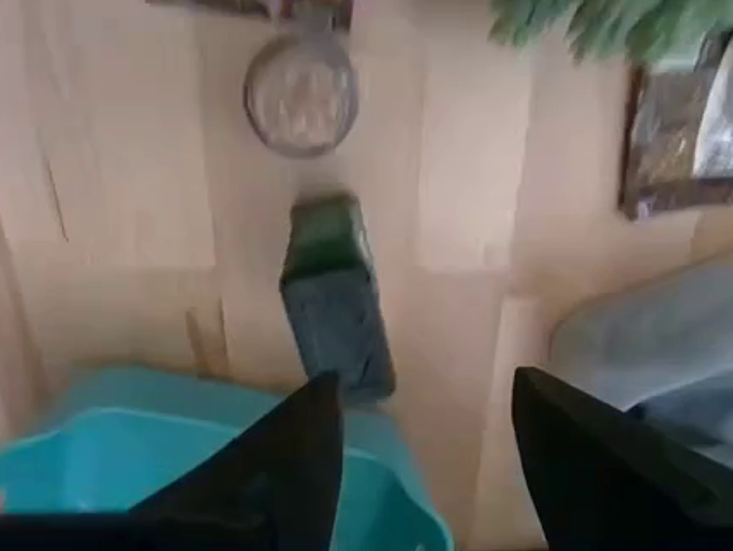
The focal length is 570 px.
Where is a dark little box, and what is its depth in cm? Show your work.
Location: (338, 297)
Endpoints: (284, 311), (376, 291)
Size in the image = √((376 - 284)² + (311 - 291)²) = 94 px
Real size ≈ 3.2 cm
Distance from the camera = focal length × real size / size in the image = 570 × 3.2 / 94 = 19.4 cm
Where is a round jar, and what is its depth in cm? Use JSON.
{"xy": [300, 90], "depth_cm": 17.9}
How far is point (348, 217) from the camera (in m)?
0.232
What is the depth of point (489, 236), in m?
0.272
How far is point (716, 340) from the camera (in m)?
0.230
